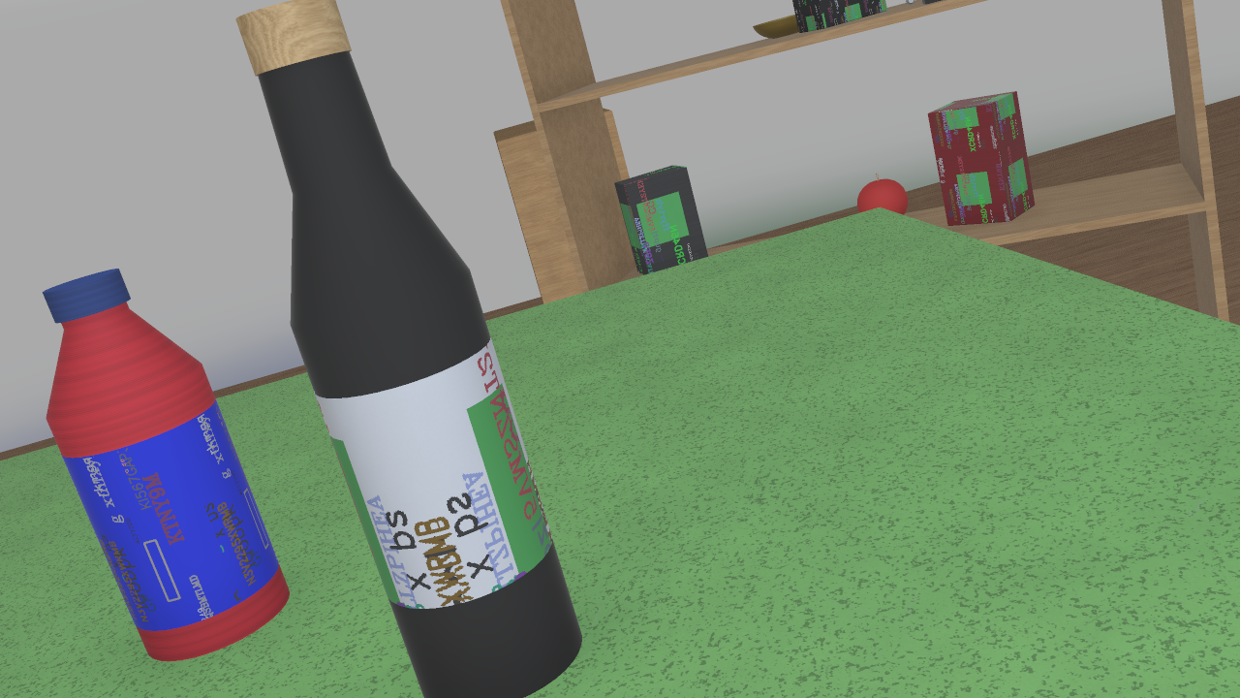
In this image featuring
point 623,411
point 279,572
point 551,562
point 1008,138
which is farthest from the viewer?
point 1008,138

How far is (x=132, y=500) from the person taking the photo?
0.440 m

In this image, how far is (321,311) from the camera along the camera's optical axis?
332mm

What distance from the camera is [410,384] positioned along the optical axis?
1.098 ft

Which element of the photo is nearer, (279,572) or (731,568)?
(731,568)

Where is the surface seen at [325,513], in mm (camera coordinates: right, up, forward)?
(-157, -88, 585)

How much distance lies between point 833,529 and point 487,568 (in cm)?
14.2

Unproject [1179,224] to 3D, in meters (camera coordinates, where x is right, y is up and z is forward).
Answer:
(1.654, 0.368, 3.241)

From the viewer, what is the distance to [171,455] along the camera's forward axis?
44.3 centimetres

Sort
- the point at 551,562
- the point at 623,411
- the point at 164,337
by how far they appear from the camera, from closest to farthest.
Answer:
the point at 551,562
the point at 164,337
the point at 623,411

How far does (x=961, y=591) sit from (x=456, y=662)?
0.167 metres

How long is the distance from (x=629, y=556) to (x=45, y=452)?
651mm

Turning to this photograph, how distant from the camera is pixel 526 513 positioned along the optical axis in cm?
36.4

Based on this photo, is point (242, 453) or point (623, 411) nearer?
point (623, 411)

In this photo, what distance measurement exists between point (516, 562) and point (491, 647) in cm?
2.9

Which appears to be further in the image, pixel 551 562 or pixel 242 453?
pixel 242 453

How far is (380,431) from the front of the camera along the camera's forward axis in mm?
338

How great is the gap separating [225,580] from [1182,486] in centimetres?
37.3

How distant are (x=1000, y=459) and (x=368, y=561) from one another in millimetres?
283

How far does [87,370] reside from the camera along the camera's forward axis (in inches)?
17.13

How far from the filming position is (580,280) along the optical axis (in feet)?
5.160

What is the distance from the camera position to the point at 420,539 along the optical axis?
34.8 centimetres

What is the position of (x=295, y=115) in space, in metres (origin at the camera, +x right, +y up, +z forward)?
(-0.096, 0.069, 0.327)
